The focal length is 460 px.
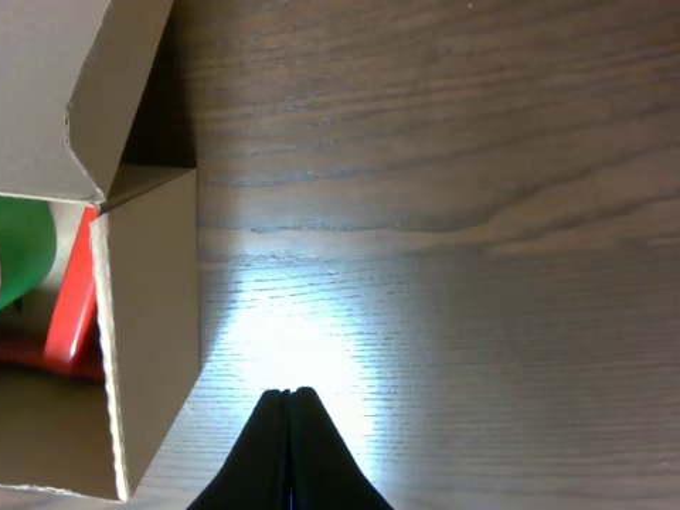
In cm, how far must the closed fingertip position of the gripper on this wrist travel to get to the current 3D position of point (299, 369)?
19.4

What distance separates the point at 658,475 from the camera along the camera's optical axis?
0.976 feet

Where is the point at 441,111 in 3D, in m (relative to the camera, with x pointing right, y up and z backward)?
(0.049, 0.071, -0.233)

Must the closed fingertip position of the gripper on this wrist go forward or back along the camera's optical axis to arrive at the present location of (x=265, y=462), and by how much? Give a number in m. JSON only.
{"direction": "back", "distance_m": 0.032}

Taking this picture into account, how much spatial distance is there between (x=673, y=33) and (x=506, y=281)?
13.4cm

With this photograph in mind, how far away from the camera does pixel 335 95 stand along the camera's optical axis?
0.762ft

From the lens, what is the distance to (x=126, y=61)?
0.566 feet

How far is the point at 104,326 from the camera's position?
162 mm

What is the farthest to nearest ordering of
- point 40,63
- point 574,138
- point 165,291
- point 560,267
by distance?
point 560,267 → point 574,138 → point 165,291 → point 40,63

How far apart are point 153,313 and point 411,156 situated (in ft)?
0.488

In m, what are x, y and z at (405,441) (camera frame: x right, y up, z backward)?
(0.041, -0.119, -0.298)

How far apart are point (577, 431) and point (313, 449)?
0.277 metres

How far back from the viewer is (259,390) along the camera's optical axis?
291mm

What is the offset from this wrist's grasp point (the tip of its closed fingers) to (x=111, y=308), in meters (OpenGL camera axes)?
(-0.074, 0.015, -0.067)

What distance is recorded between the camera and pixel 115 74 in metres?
0.164

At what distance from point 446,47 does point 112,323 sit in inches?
7.62

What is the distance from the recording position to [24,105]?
162 millimetres

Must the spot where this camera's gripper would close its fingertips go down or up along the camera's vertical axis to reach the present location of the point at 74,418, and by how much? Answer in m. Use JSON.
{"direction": "down", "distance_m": 0.056}

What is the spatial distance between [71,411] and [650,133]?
33.3 cm

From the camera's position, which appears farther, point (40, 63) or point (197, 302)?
point (197, 302)

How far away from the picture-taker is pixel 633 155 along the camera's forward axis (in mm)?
237

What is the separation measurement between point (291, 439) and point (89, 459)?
19.6 cm

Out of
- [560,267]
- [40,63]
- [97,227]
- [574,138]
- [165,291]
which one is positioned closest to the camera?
[97,227]

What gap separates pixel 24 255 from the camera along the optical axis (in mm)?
232

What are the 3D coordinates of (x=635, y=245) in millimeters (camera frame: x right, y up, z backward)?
(151, 5, -252)

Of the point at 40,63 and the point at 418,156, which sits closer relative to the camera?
the point at 40,63

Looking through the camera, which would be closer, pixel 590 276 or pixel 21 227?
pixel 21 227
